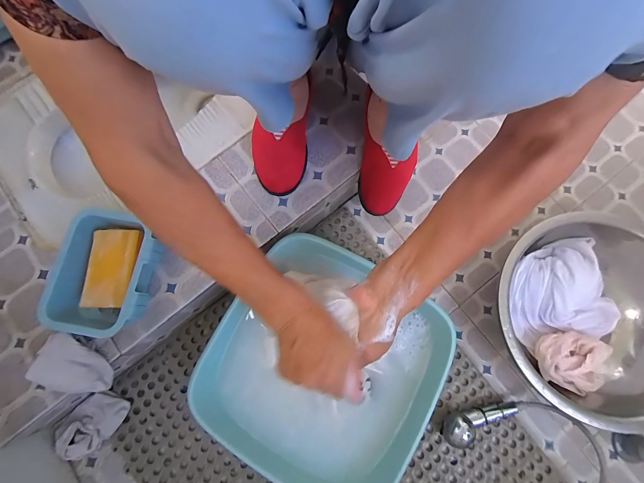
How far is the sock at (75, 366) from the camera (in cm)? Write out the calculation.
Edge pixels: (40, 349), (110, 388)
Real span ≈ 11.3 cm
Span in pixels = √((110 - 40)² + (388 - 349)²) = 80 px
Focal length ≈ 300 px
Depth = focal length × real span / span in pixels = 300 × 11.3 / 80 = 42.4 cm
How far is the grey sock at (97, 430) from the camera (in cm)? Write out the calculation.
Edge pixels: (118, 396), (59, 456)
Real span ≈ 13.8 cm
Span in pixels = √((118 - 59)² + (456 - 396)²) = 84 px
Depth = focal length × real span / span in pixels = 300 × 13.8 / 84 = 49.3 cm
